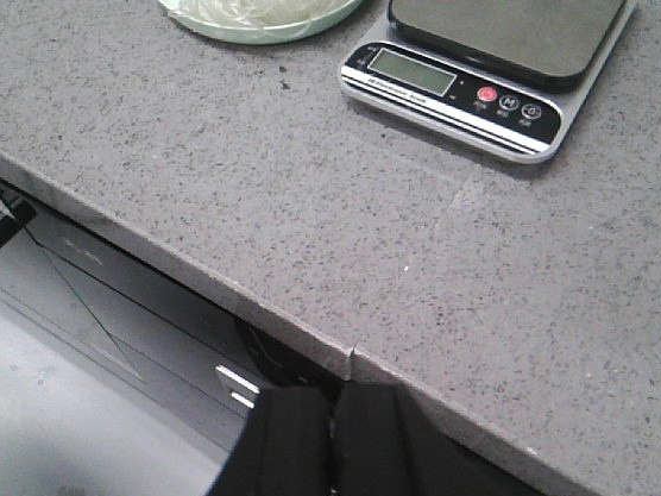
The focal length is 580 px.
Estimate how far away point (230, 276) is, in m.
0.329
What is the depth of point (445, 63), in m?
0.381
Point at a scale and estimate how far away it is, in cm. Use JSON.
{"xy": [495, 74], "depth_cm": 37.4}
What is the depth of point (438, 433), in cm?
9.2
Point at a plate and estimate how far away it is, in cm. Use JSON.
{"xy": [239, 35], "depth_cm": 41.2}
